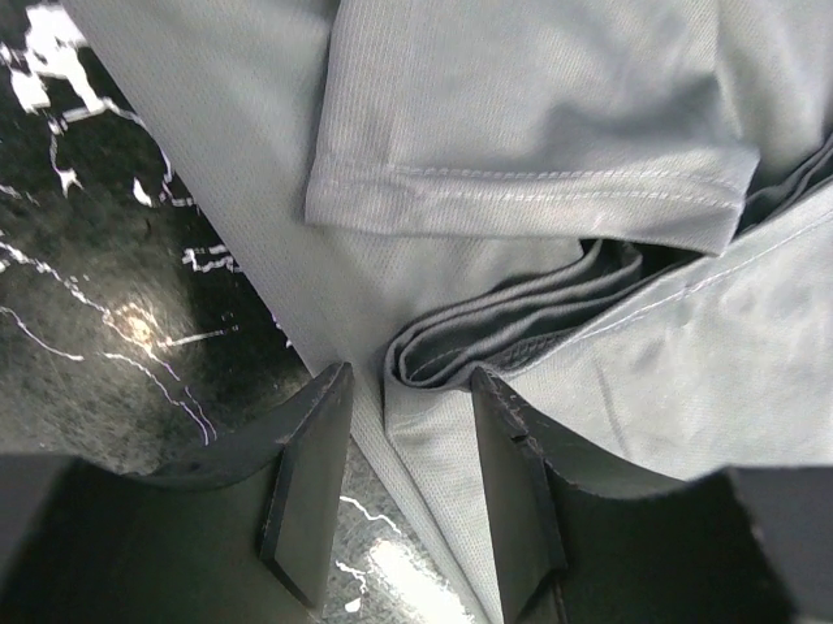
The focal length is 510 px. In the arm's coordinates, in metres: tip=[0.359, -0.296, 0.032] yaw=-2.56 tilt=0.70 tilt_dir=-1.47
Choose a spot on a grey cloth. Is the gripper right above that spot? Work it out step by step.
Grey cloth: at (473, 111)
Where the gripper would land: (404, 374)
Gap right in the picture ≈ 0.016 m
Gap up in the picture ≈ 0.075 m
Picture right, in the arm's axes = (cos(yaw), sin(yaw)) = (cos(-2.56), sin(-2.56)) = (-0.836, -0.549)
Picture up, in the arm's axes = (-sin(yaw), cos(yaw)) = (0.549, -0.836)
Move = gap right · picture right + gap up · picture up = 0.016 · (-0.836, -0.549) + 0.075 · (0.549, -0.836) = (0.028, -0.071) m
New position = tip + move = (0.359, -0.296) + (0.028, -0.071) = (0.387, -0.367) m
Length of the move = √(0.028² + (-0.071)²) = 0.076 m
Lined up (within 0.02 m)? 0.076 ≥ 0.02, so no
